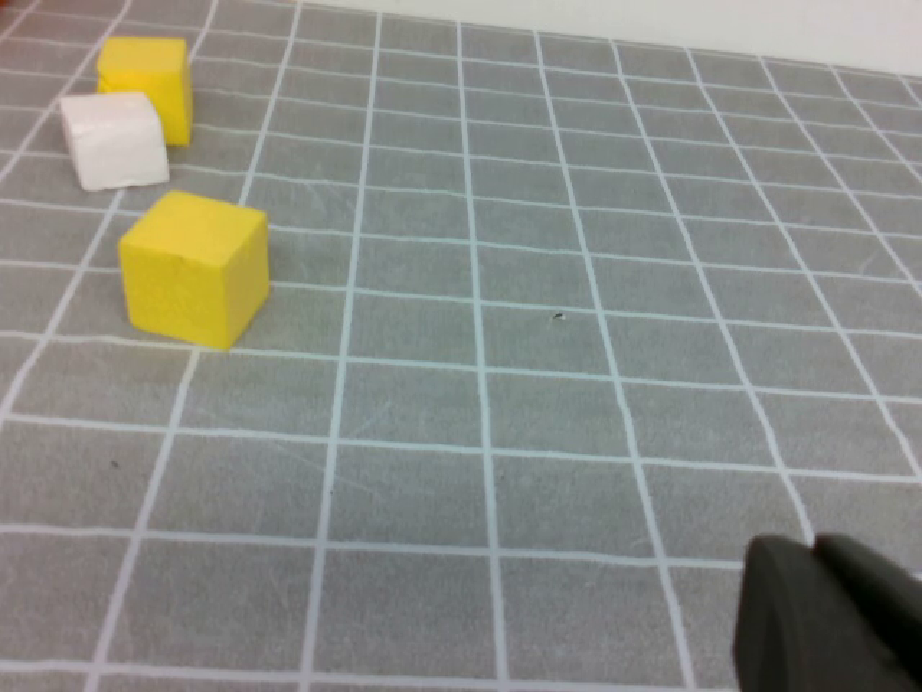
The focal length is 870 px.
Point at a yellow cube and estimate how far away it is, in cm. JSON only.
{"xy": [193, 258], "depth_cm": 27.6}
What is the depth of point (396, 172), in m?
0.406
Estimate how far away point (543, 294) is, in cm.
34.6
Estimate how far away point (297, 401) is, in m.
0.284
